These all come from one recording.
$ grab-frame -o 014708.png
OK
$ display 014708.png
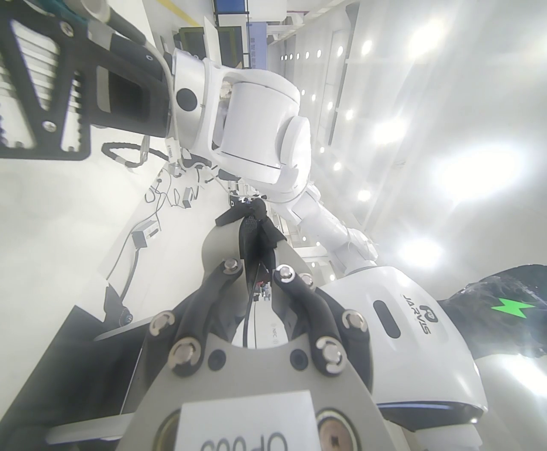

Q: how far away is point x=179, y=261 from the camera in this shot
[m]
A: 2.06 metres.
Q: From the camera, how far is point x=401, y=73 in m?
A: 3.53 metres.
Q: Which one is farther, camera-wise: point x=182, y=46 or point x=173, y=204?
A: Point x=182, y=46.
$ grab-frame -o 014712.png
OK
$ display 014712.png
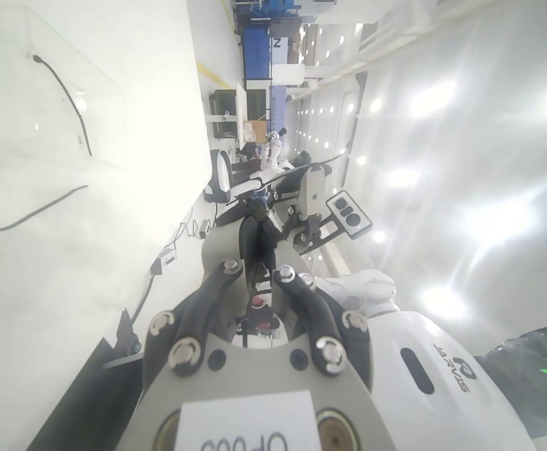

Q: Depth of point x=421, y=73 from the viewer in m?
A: 3.67 metres.
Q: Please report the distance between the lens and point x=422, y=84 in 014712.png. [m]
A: 3.65 metres.
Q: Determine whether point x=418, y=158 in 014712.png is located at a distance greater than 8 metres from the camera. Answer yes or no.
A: No.
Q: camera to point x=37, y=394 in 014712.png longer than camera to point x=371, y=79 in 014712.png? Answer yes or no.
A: No.
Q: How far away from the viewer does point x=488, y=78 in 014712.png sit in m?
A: 2.78 metres.
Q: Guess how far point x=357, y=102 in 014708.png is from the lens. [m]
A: 4.56 metres.
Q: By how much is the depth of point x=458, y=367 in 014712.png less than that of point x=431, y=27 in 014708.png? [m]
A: 2.70 metres.
